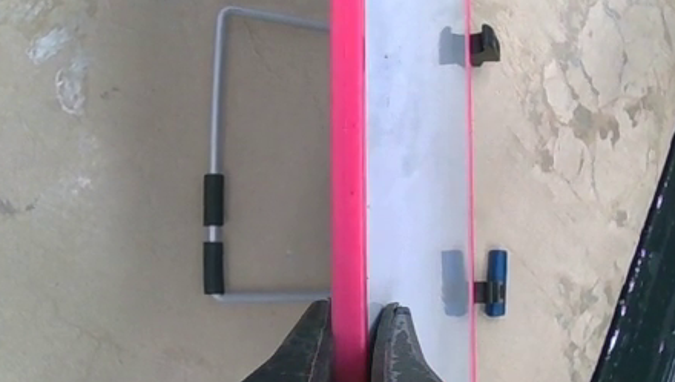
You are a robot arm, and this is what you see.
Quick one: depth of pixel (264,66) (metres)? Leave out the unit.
0.365
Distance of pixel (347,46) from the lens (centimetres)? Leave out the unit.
12.4
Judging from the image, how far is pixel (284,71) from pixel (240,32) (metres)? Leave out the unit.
0.031
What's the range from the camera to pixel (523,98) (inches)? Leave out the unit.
17.2
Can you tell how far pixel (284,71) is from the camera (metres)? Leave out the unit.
0.369
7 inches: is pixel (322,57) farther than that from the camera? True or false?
True.
